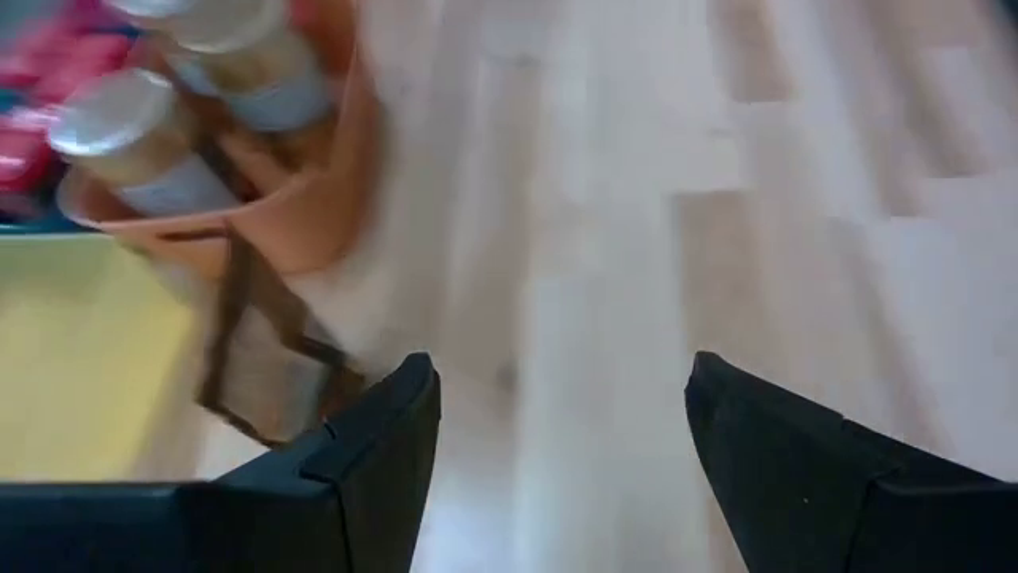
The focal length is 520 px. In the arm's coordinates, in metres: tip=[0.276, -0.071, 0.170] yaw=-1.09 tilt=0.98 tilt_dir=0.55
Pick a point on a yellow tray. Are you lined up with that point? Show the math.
Yellow tray: pixel (97, 327)
Where the gripper would land if lowered straight down: (575, 532)
Gap right in the picture ≈ -0.301 m
Gap up in the picture ≈ 0.128 m
Picture right, in the arm's axes = (cos(yaw), sin(yaw)) = (cos(-1.09), sin(-1.09)) = (0.462, -0.887)
Picture up, in the arm's axes = (-sin(yaw), cos(yaw)) = (0.887, 0.462)
Move = gap right · picture right + gap up · picture up = -0.301 · (0.462, -0.887) + 0.128 · (0.887, 0.462) = (-0.026, 0.326) m
New position = tip + move = (0.276, -0.071) + (-0.026, 0.326) = (0.250, 0.255) m
Distance to move = √((-0.026)² + 0.326²) = 0.327 m
Lined up (within 0.02 m)? 0.327 ≥ 0.02, so no
